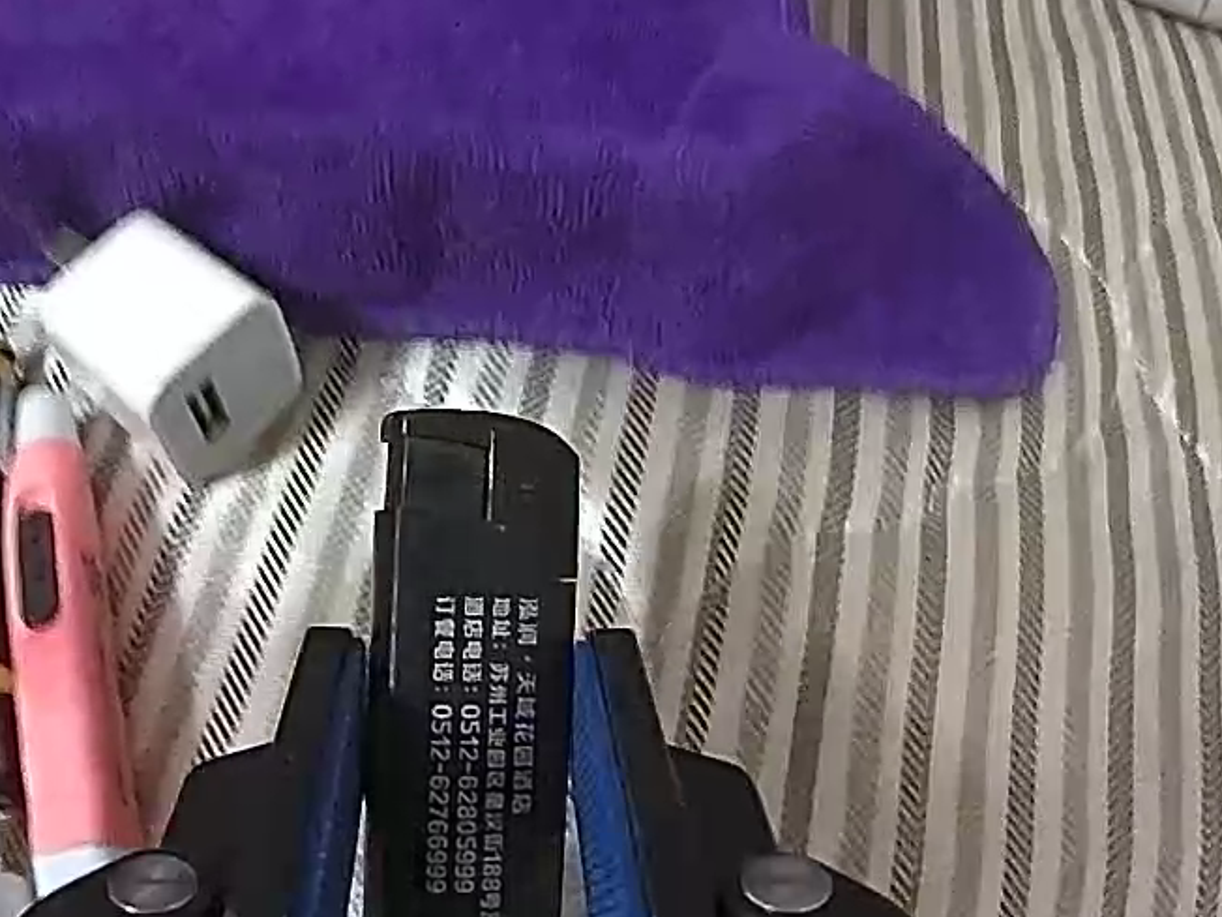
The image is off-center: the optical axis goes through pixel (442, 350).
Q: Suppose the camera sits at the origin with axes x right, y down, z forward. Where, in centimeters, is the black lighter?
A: (0.0, 3.7, 11.0)
